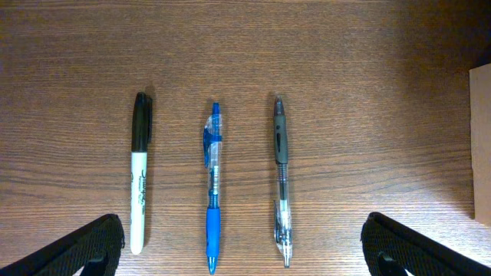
The camera depth at the black cap at (x=142, y=111) is 0.207 m.
Along the tool axis, the blue pen sits beyond the tool tip by 0.118 m.
Relative to the jaws, the side-to-side position of the blue pen is 0.028 m to the left.
Aligning the claw with the black cap at (x=142, y=111) in the tool frame takes 0.086 m to the left and 0.001 m up.
